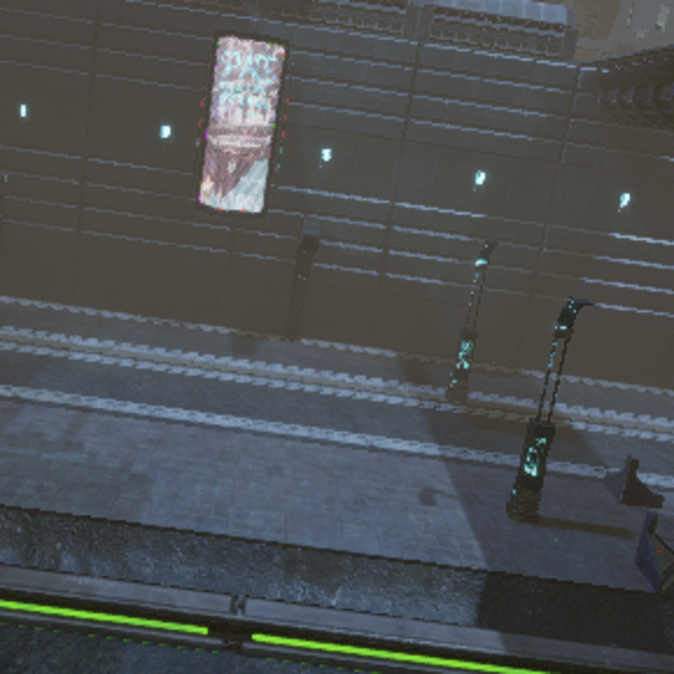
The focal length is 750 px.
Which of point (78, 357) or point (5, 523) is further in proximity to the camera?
point (78, 357)

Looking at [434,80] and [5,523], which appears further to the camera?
[434,80]

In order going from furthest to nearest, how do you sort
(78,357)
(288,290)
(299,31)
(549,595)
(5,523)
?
(288,290), (299,31), (78,357), (549,595), (5,523)

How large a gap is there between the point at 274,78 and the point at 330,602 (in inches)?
743

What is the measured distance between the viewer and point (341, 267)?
29.3m

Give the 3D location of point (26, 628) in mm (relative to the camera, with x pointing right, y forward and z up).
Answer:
(-5712, 13926, -5252)

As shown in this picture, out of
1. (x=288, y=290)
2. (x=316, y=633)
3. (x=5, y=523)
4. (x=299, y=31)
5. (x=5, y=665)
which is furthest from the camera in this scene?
(x=288, y=290)

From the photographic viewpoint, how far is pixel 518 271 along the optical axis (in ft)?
97.4

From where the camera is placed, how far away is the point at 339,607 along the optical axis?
51.8 feet

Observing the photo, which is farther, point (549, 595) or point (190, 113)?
point (190, 113)

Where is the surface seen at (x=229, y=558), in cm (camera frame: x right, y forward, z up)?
(-227, 1590, -449)

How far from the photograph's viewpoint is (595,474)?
72.9 feet

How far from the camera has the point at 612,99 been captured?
2638cm

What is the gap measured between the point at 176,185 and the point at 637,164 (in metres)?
17.7

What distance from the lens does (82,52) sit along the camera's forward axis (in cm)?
2626

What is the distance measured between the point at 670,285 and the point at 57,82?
24956 mm

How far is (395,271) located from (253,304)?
579 centimetres

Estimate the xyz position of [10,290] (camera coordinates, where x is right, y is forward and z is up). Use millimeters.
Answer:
(-13101, 28996, 1955)

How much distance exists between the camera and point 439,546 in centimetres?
1705

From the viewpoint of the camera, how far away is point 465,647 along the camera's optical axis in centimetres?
1461

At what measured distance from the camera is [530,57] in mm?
27680

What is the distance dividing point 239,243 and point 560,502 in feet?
49.5

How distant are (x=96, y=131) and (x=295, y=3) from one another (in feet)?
29.3
